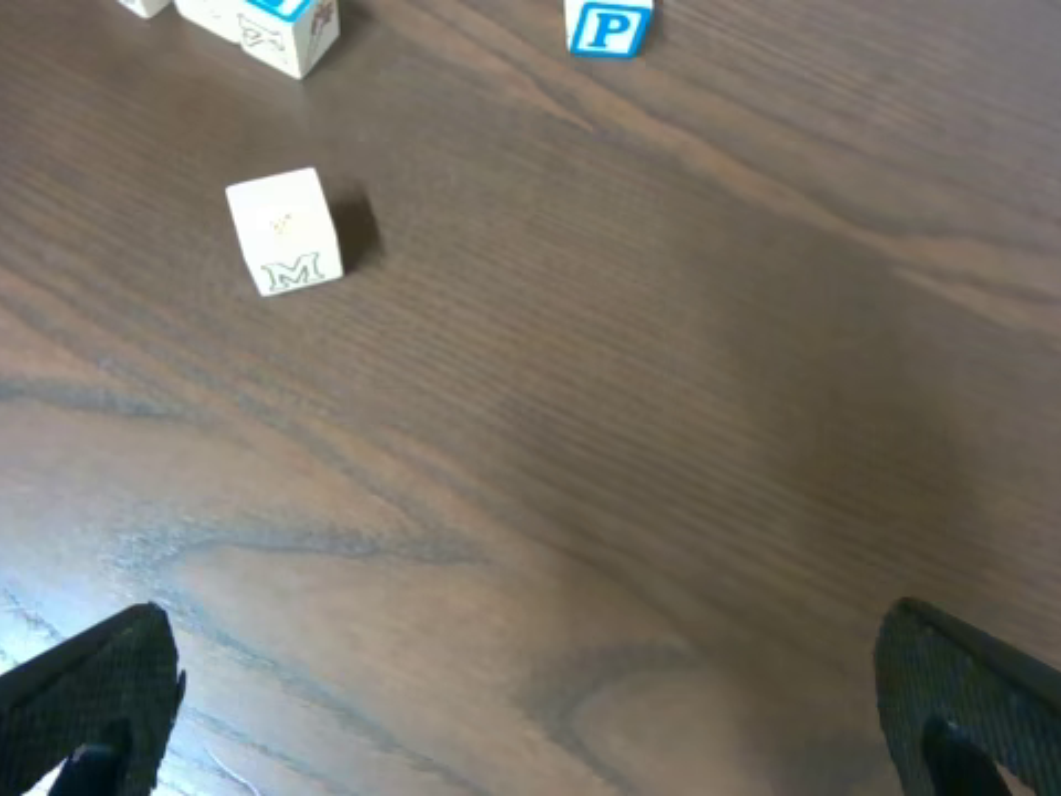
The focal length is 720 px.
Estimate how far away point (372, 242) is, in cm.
27.2
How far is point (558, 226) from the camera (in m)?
0.285
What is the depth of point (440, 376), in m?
0.261
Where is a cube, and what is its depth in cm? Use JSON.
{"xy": [288, 36], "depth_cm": 26.6}
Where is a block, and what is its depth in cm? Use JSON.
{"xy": [279, 206], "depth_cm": 23.8}
